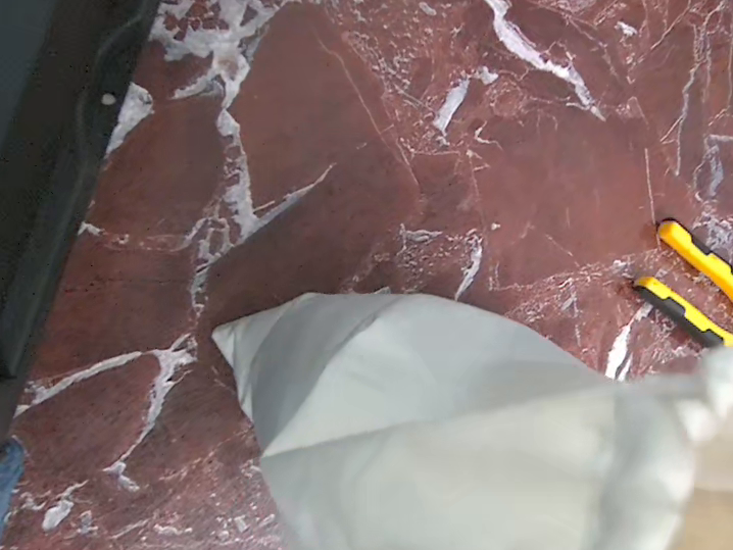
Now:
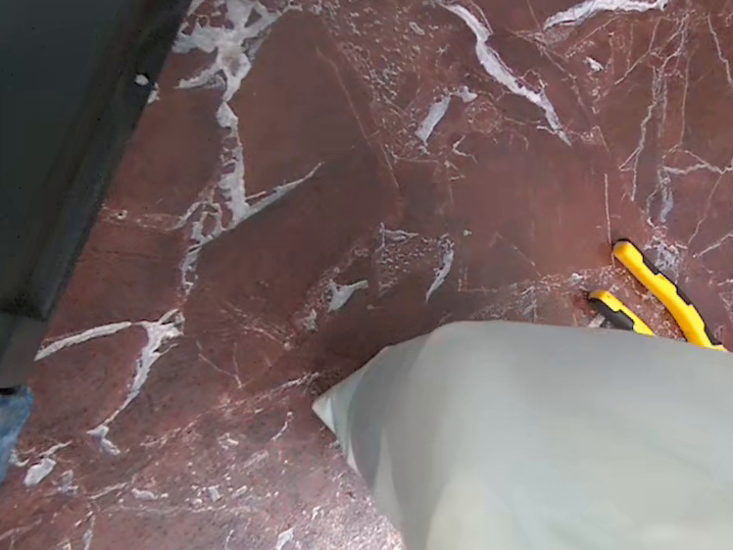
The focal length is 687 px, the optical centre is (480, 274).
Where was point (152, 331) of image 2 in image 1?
[164, 359]
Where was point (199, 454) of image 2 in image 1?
[222, 484]
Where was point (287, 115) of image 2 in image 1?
[292, 117]
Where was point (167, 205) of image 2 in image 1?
[171, 224]
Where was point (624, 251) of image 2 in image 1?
[670, 231]
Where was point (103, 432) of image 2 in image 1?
[120, 468]
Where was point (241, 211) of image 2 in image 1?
[249, 224]
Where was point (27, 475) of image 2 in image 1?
[44, 518]
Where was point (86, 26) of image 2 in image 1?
[0, 51]
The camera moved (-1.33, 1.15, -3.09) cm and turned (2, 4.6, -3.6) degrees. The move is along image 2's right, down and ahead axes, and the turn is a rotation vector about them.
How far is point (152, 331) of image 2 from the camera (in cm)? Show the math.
Same point in image 1: (164, 359)
Lens distortion: small
Corrected for the turn = (164, 359) rotated by (-2, -4.6, 3.6) degrees = (87, 365)
Shift in x = 87 - 152 = -65 px
Pixels from centre = 87 - 480 = -393 px
Depth = (focal length × move right - pixels from centre × move ahead) / shift = (687 × (-1.33) - (-393) × (-3.09)) / (-65) = (-913.71 - 1214.37) / (-65) = -2128.08 / (-65) = 32.7 cm
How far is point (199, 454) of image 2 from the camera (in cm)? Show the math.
Same point in image 1: (222, 484)
Lens distortion: small, but non-square pixels can throw off triangulation
Estimated depth ≈ 33.5 cm
